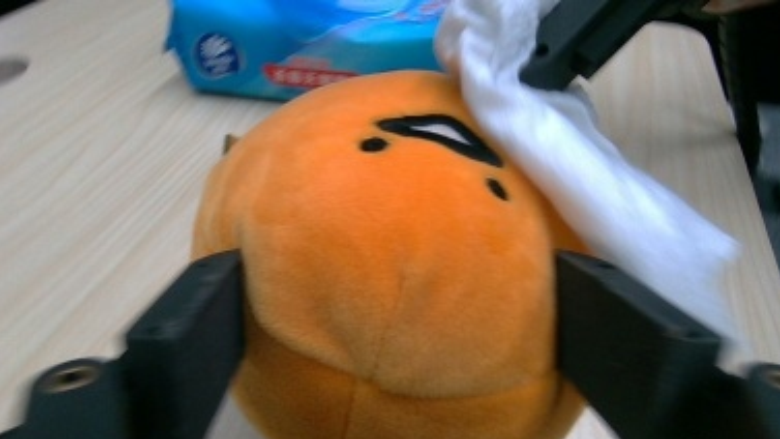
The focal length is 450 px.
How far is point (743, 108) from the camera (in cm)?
26.5
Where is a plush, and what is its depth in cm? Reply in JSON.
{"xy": [396, 232], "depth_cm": 7.7}
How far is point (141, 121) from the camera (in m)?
0.293
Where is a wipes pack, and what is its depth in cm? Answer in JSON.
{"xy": [265, 48], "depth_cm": 26.8}
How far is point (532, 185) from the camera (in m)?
0.090
